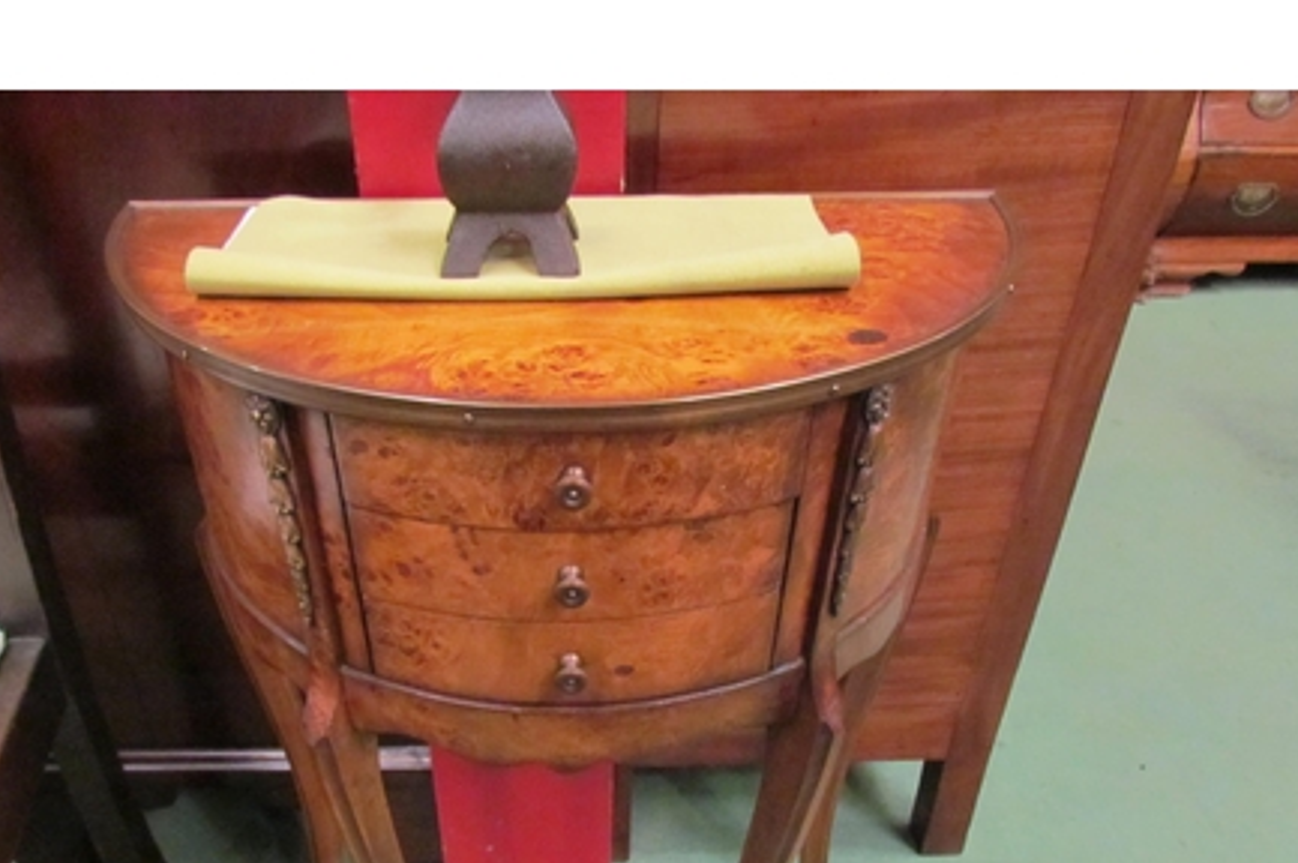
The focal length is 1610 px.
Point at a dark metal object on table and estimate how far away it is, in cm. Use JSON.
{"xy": [508, 181], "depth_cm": 98.9}
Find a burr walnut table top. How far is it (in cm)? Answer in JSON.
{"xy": [586, 340], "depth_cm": 96.9}
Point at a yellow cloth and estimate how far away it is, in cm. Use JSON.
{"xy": [607, 250], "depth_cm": 106.3}
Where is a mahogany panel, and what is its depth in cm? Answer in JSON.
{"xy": [996, 367], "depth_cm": 132.6}
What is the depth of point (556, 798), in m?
1.521
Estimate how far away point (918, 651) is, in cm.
151.6
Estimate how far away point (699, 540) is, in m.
0.981
